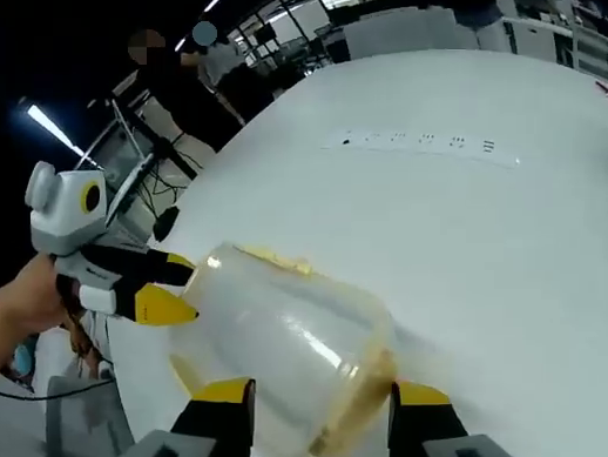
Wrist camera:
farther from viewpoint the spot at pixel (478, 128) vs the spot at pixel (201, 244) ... the spot at pixel (201, 244)
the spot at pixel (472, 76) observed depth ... 34.9 cm
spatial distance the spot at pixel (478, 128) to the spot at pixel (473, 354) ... 28.5 cm
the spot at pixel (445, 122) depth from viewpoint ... 29.1 cm
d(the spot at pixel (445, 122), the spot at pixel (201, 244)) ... 43.5 cm
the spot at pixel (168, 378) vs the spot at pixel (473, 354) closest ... the spot at pixel (473, 354)
